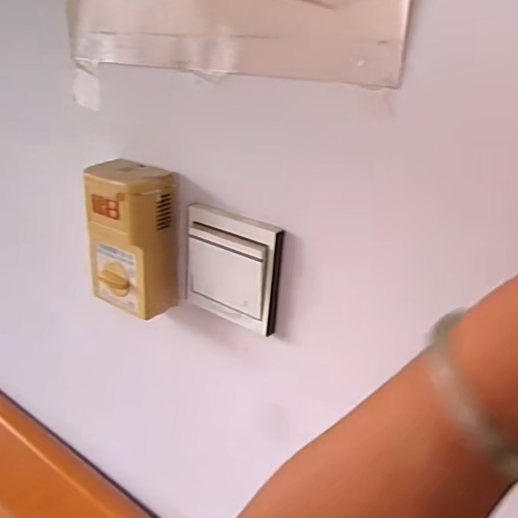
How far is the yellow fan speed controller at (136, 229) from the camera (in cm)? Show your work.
Edges: (132, 160), (133, 315)
True span ≈ 13.4 cm
Span in the image = sqrt((133 - 132)^2 + (315 - 160)^2) = 155 px
Focal length ≈ 530 px
Distance from the camera = focal length * true span / span in the image = 530 * 13.4 / 155 = 45.8 cm
